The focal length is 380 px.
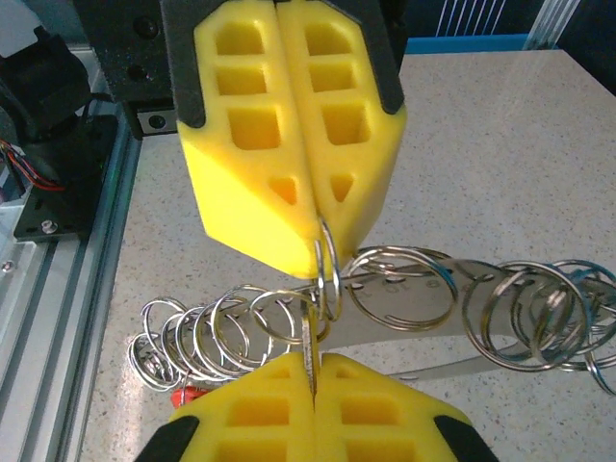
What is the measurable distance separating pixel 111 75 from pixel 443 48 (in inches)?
27.76

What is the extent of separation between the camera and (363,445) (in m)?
0.06

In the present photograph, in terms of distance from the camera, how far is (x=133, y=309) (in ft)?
1.10

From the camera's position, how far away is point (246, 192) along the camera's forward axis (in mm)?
74

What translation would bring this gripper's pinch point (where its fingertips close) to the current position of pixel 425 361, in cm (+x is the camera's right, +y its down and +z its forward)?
(9.7, 7.2, 22.4)

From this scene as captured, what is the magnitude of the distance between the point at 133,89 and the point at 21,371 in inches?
11.58

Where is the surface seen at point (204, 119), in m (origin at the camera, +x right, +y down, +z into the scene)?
(-0.021, -0.023, 0.077)

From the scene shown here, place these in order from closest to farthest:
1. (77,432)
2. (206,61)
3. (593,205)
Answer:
1. (206,61)
2. (77,432)
3. (593,205)

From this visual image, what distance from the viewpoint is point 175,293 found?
34.7 cm

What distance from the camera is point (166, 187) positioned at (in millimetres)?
428

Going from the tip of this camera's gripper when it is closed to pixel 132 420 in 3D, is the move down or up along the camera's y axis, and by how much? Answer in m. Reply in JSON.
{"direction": "down", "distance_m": 0.105}

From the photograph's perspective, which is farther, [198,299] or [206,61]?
[198,299]

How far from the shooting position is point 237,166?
0.244ft

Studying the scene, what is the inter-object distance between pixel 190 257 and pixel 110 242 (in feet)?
0.29

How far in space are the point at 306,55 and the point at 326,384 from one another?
7.1 centimetres

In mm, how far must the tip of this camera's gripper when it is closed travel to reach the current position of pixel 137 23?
106

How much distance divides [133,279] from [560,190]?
0.49 meters

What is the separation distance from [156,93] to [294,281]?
0.26 m

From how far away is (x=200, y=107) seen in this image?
0.08m

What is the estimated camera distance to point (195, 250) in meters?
0.38

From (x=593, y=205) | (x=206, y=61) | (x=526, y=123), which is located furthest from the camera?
(x=526, y=123)

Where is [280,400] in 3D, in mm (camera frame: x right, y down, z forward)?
(-5, 31, 71)

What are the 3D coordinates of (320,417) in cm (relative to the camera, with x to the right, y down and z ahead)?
(0.2, 3.1, 6.3)

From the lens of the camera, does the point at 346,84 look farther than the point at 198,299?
No

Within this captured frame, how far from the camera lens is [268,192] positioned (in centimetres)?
7.4

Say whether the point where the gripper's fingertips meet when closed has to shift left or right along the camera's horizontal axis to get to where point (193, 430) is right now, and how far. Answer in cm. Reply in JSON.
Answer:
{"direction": "left", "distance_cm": 2.0}
